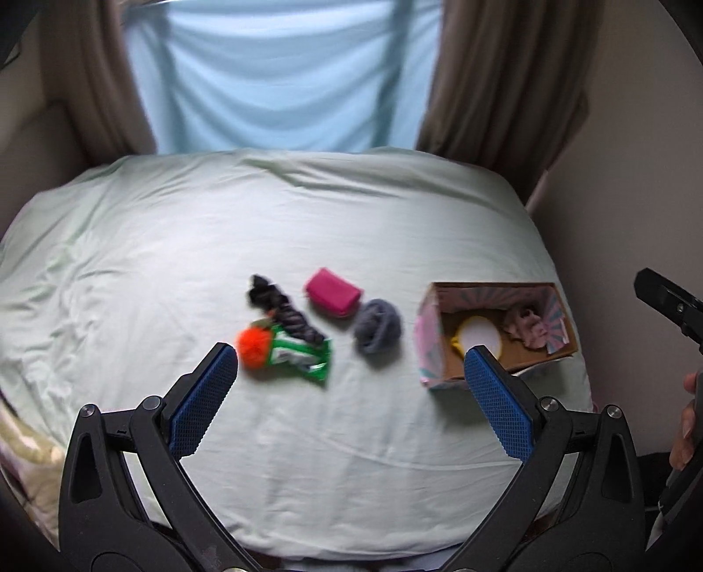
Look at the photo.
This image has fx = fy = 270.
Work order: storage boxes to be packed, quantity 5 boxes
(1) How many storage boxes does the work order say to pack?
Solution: 5 boxes
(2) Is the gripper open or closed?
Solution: Open
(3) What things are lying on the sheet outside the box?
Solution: Orange fluffy ball, green and white packet, dark twisted fabric item, magenta item, grey-blue bundle
(4) Give the depth of the orange pom-pom at x=254, y=347 relative to the camera. Answer in centimetres. Return JSON.
Solution: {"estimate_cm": 42.3}
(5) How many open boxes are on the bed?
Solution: There is one open box on the bed.
